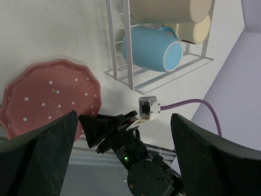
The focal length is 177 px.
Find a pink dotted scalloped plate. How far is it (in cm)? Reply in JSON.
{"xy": [46, 98], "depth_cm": 33.9}
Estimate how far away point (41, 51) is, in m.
0.31
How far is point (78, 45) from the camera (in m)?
0.35
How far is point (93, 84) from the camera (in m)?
0.40
